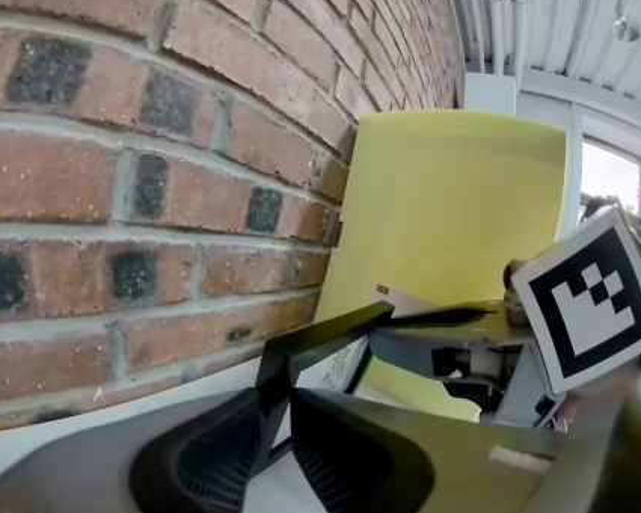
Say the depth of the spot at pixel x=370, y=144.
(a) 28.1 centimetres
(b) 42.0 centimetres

(a) 28.1 centimetres

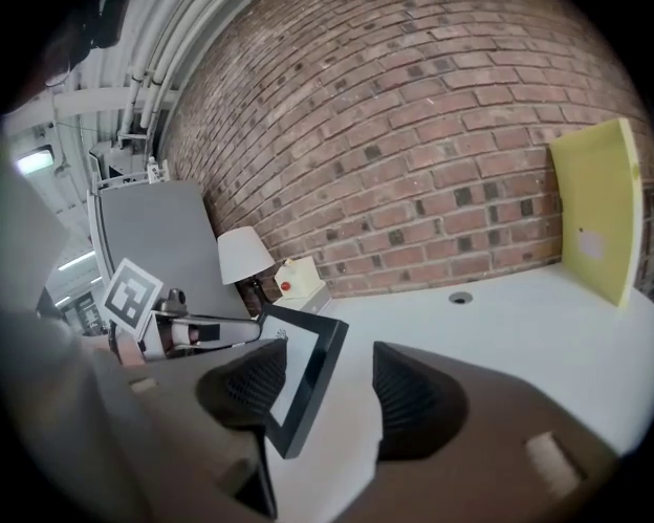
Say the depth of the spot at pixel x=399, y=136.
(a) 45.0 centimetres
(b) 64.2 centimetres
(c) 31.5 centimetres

(c) 31.5 centimetres

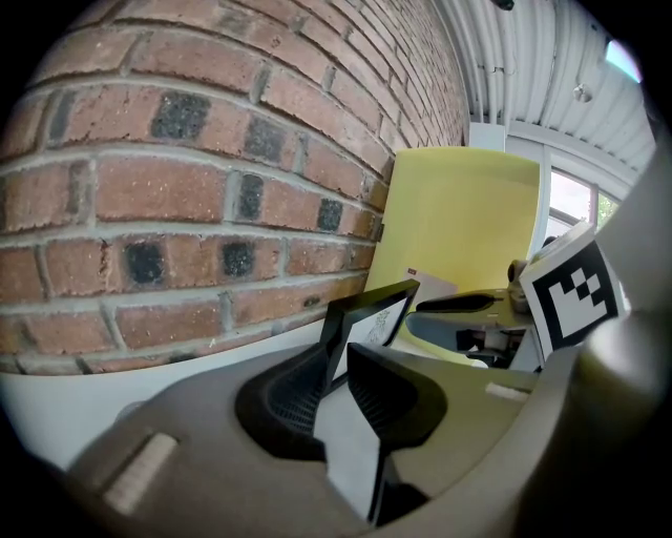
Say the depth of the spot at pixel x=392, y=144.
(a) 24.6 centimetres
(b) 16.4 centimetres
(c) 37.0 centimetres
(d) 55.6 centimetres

(a) 24.6 centimetres

